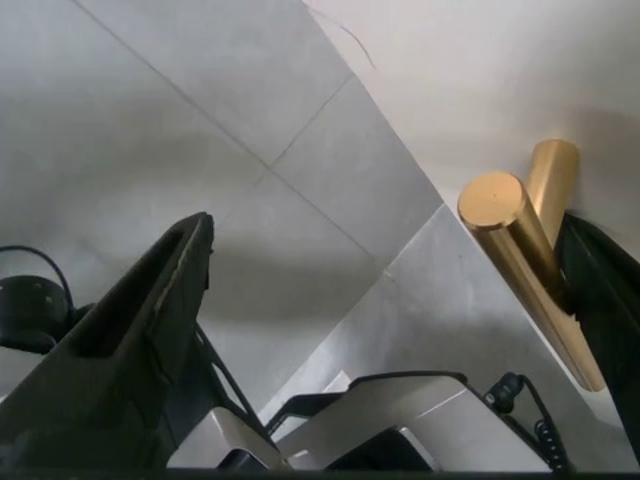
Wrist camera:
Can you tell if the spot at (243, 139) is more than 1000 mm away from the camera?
No

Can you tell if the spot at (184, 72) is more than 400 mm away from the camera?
Yes

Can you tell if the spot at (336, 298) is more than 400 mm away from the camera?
Yes

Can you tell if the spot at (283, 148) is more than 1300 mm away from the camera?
No

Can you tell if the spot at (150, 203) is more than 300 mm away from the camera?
Yes

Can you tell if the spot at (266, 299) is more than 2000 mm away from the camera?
No

